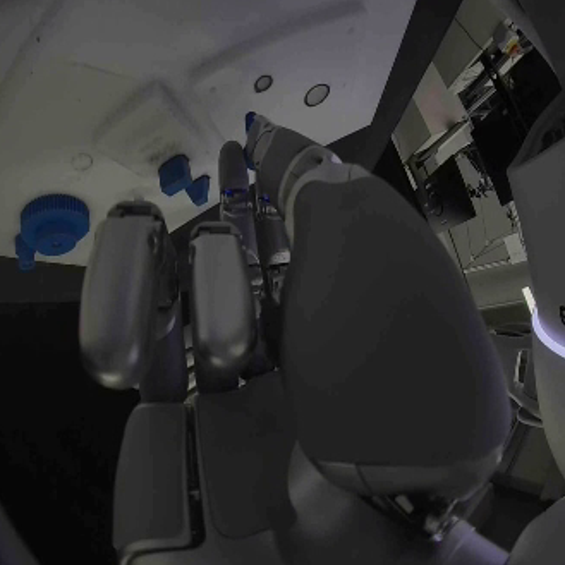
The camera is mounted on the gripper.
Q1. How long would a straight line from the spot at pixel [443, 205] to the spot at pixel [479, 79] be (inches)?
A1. about 24.9 in

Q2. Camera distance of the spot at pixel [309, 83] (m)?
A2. about 0.141 m

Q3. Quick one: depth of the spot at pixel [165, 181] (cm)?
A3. about 15.0 cm

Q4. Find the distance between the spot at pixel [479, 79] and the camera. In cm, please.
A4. about 60.3 cm

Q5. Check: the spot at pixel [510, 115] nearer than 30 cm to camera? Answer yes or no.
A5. no

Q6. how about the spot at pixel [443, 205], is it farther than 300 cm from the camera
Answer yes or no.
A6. no

